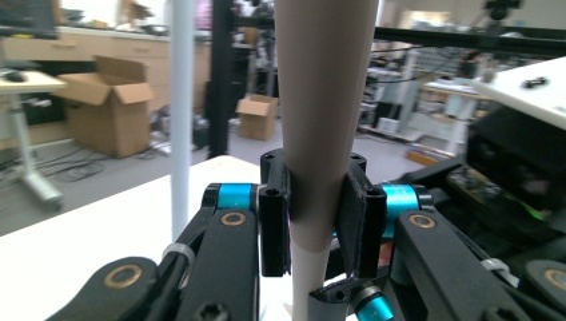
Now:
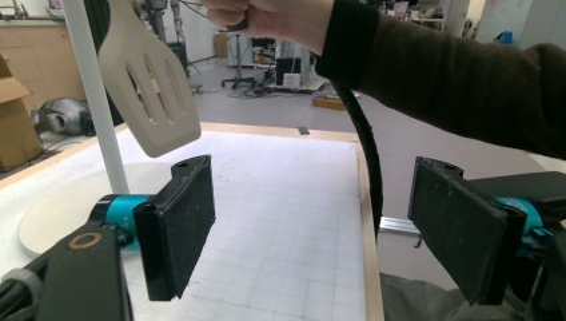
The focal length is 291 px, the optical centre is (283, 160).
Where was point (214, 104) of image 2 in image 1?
hidden
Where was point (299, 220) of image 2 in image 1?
out of view
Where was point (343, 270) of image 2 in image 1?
out of view
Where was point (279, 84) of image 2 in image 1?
[373, 127]
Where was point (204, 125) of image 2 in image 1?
hidden
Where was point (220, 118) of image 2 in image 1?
hidden
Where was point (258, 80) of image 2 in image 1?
hidden
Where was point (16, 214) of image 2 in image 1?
[84, 261]
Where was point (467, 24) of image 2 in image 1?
out of view
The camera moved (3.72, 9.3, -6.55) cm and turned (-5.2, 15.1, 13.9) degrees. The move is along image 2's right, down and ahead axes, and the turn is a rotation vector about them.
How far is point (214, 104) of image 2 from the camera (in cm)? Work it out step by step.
In image 1: hidden, so can't triangulate
Depth ≈ 311.3 cm
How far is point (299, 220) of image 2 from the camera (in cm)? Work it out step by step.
In image 1: out of view, so can't triangulate
Depth ≈ 35.4 cm
